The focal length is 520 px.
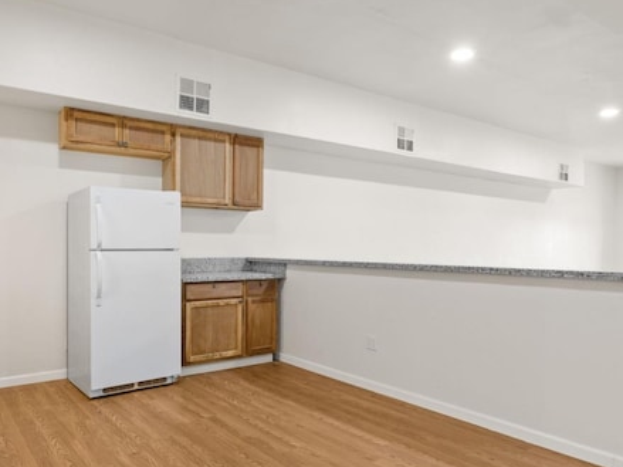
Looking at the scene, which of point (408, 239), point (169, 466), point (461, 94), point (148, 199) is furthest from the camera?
point (408, 239)

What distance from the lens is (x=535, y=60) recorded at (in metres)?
4.73

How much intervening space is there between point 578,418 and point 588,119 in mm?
5259

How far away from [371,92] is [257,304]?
8.90 ft

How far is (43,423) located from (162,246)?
1.49 m

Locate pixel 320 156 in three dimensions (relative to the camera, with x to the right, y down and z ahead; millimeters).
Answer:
(101, -901, 6072)

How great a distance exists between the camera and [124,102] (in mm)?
4120

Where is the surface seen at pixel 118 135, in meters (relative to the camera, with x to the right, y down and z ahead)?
(-1.61, -0.82, 4.33)

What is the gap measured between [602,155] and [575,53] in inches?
216

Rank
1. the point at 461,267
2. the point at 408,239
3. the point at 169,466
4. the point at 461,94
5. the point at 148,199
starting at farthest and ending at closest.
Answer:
the point at 408,239 > the point at 461,94 > the point at 148,199 > the point at 461,267 > the point at 169,466

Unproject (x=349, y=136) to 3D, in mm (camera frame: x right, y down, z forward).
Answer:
(418, -1050, 5617)

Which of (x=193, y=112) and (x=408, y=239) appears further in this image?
(x=408, y=239)

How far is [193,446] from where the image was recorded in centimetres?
293

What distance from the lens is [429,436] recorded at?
3.08m

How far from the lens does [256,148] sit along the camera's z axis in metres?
5.15

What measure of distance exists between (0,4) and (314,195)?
3.43 m

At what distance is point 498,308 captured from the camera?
3.20 meters

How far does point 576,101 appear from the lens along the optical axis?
601cm

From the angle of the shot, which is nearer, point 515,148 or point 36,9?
point 36,9

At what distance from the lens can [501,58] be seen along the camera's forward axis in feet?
15.5

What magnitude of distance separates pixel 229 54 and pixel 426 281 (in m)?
2.74

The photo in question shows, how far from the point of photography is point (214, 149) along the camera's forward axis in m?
4.84

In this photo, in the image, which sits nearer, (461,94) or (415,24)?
(415,24)
